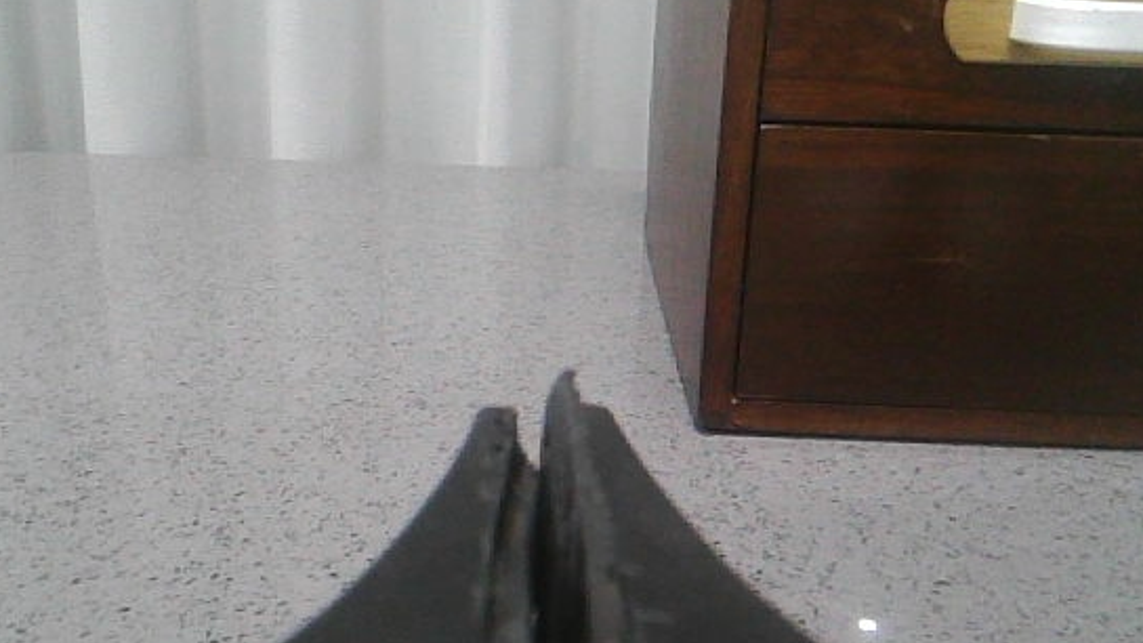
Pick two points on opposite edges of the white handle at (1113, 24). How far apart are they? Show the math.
Actual size ≈ 1.5 cm
Opposite edges: (1112, 54), (1115, 1)
Size in pixels = √((1115 - 1112)² + (54 - 1)²) = 53 px
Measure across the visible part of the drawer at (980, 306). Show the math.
Actual size ≈ 10.0 cm
Opposite edges: (976, 411), (988, 132)
Size in pixels = √((988 - 976)² + (411 - 132)²) = 279 px
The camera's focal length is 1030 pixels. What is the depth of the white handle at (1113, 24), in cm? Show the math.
Distance from the camera = focal length × actual size / size in pixels = 1030 × 1.5 / 53 = 29.2 cm
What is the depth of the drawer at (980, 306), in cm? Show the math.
Distance from the camera = focal length × actual size / size in pixels = 1030 × 10.0 / 279 = 36.9 cm
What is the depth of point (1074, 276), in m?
0.35
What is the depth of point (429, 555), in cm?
8.6
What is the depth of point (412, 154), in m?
0.79
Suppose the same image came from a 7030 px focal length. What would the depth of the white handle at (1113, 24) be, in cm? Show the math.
Distance from the camera = focal length × actual size / size in pixels = 7030 × 1.5 / 53 = 199.0 cm
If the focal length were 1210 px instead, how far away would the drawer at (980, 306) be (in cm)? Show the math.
Distance from the camera = focal length × actual size / size in pixels = 1210 × 10.0 / 279 = 43.4 cm
